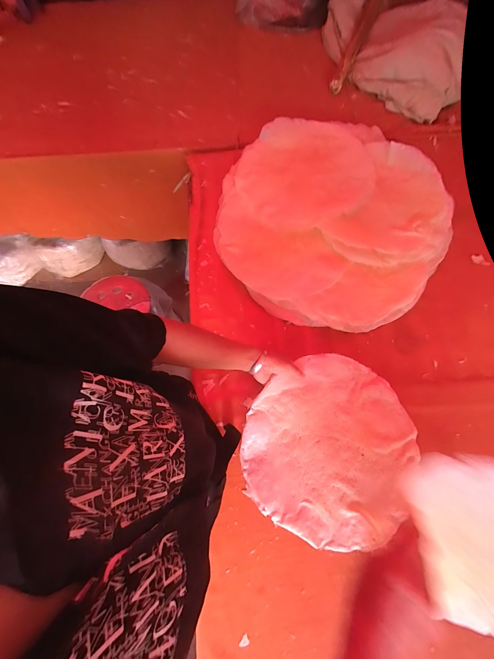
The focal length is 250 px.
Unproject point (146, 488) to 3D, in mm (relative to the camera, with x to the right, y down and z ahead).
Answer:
(-92, 145, 226)

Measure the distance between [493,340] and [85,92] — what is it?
4.506ft

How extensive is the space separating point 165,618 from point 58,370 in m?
0.231

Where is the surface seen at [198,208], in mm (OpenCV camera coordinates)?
(-135, -336, 686)

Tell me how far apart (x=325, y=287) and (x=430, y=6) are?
0.971m

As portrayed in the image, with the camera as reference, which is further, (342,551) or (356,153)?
(356,153)

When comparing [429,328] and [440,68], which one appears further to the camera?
[440,68]

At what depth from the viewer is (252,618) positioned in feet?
1.415

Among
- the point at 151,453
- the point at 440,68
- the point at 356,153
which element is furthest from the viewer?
the point at 440,68

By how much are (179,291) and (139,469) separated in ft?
4.276

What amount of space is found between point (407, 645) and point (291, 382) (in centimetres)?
47.5

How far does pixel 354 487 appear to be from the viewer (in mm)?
489

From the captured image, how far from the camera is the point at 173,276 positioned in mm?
1429

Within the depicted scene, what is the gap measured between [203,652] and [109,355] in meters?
0.556

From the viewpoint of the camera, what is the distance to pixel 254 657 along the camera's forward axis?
0.412m

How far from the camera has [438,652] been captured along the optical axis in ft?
1.361

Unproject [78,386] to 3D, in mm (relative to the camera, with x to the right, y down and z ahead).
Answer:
(-131, 45, 192)

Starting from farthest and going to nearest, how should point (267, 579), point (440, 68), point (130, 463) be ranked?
point (440, 68) → point (267, 579) → point (130, 463)

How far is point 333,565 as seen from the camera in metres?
0.444

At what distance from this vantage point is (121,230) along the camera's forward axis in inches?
41.75

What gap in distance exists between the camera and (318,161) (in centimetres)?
65.2

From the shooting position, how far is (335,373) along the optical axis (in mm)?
541

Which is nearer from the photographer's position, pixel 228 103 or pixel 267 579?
pixel 267 579
